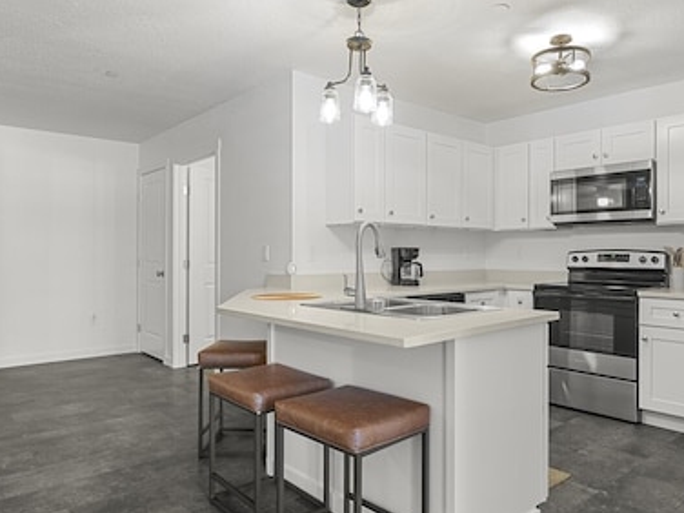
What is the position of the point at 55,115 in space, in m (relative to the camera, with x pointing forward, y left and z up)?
(5.06, 2.66, 1.31)

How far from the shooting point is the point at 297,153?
384 centimetres

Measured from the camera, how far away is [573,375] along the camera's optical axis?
3.95 metres

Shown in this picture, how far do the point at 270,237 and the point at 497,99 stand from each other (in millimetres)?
2262

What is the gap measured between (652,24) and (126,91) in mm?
3716

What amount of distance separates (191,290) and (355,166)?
2543mm

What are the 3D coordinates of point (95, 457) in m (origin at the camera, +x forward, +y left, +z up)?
(3.11, 1.41, -1.15)

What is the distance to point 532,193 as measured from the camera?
15.3 feet

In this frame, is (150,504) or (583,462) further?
(583,462)

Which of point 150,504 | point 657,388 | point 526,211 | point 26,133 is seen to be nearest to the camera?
point 150,504

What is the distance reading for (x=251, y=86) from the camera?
4.18m

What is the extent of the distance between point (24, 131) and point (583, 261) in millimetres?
5508

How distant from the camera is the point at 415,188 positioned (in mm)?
4228

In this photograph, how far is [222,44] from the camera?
3331mm

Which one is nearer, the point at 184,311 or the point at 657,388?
the point at 657,388

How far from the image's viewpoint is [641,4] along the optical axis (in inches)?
109

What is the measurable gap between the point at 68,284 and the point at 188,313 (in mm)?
1498

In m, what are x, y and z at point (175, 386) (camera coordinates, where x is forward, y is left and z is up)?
(4.71, 1.44, -1.13)

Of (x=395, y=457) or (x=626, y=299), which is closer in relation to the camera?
(x=395, y=457)

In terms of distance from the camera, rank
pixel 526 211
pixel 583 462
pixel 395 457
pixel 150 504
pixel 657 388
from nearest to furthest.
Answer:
pixel 395 457 < pixel 150 504 < pixel 583 462 < pixel 657 388 < pixel 526 211

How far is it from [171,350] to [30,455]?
233 cm

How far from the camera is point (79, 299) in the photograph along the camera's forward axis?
19.6ft

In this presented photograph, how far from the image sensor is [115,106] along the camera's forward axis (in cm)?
475
